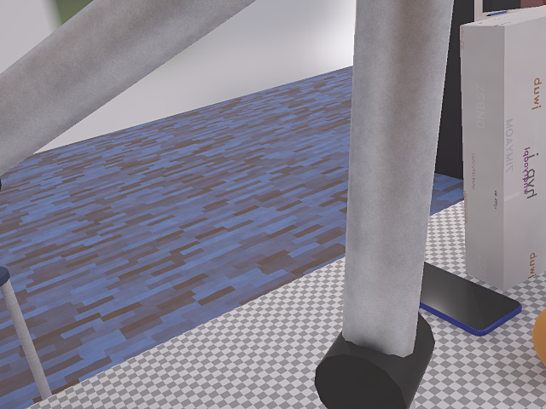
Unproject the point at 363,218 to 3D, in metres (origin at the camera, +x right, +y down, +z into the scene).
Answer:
(0.052, 0.008, 0.333)

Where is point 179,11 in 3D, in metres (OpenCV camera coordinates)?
(-0.048, -0.099, 0.293)

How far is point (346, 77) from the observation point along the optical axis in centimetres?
559.0

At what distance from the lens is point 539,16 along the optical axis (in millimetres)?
551

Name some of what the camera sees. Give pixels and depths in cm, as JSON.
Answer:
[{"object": "phone", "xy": [465, 302], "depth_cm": 61.8}]

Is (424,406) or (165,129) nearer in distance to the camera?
(424,406)

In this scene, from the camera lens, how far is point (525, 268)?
0.65m

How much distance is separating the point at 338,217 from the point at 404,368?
223.0 centimetres

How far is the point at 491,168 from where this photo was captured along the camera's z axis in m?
0.60

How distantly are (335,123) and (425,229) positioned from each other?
3.81 meters

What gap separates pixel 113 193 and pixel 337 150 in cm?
136.7

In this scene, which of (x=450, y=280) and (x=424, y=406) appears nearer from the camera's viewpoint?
(x=424, y=406)

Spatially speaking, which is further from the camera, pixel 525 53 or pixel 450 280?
pixel 450 280

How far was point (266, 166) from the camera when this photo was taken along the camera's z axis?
3.41 metres

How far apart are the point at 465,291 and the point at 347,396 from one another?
0.30m

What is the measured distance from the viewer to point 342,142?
11.902ft

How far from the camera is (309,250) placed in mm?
2332

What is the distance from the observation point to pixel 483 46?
560 mm
